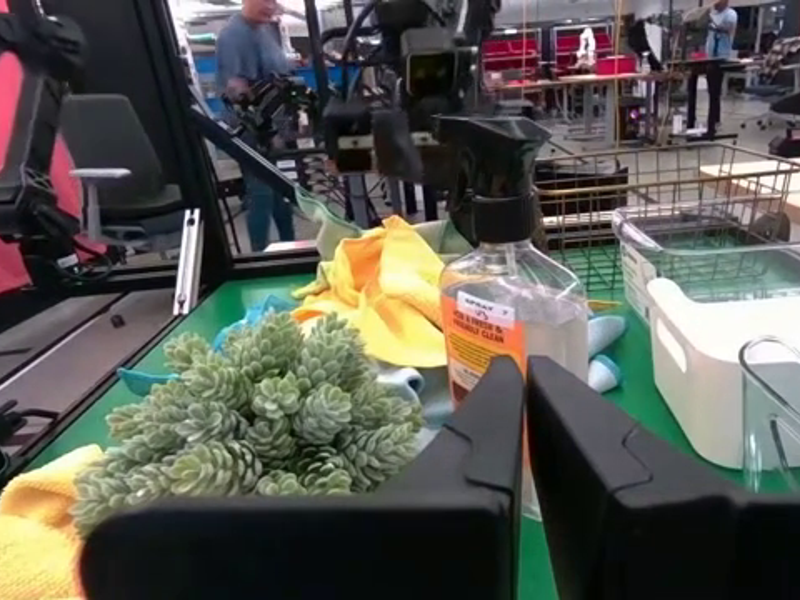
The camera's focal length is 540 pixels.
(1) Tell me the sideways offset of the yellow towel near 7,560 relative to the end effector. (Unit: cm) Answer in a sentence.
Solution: Relative to the jaws, the side-to-side position of the yellow towel near 7,560 is 16.4 centimeters to the left.
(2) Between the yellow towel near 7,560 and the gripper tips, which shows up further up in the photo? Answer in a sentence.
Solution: The gripper tips are further up in the photo.
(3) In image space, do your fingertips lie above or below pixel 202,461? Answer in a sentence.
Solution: The fingertips appear above pixel 202,461 in the camera image.
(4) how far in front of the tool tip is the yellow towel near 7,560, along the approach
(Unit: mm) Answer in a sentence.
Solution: The along-axis distance from the fingertips to the yellow towel near 7,560 works out to 41 millimeters.
